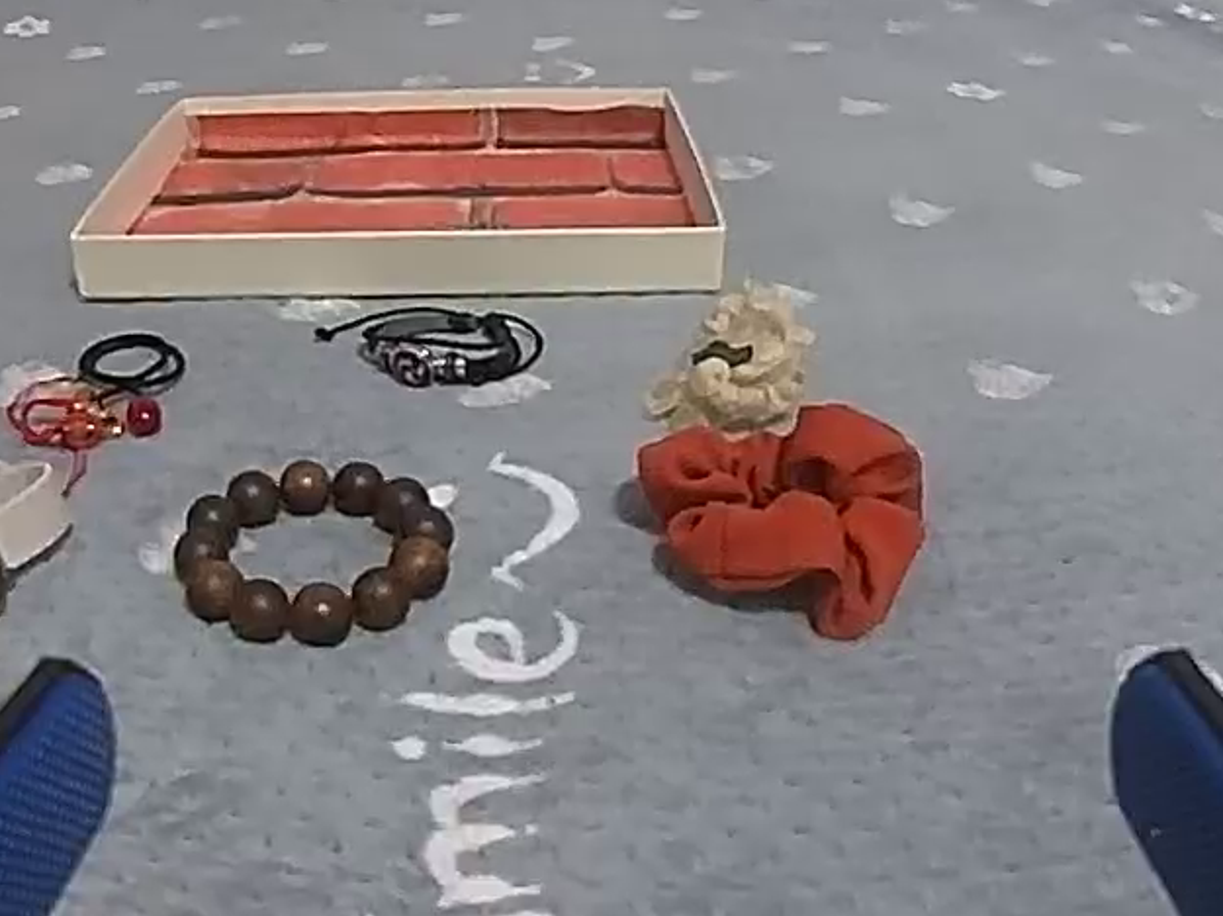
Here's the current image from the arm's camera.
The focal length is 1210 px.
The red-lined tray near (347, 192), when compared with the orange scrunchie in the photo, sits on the left.
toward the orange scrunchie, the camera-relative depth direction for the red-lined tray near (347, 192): closer
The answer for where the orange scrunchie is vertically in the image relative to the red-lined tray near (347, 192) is down.
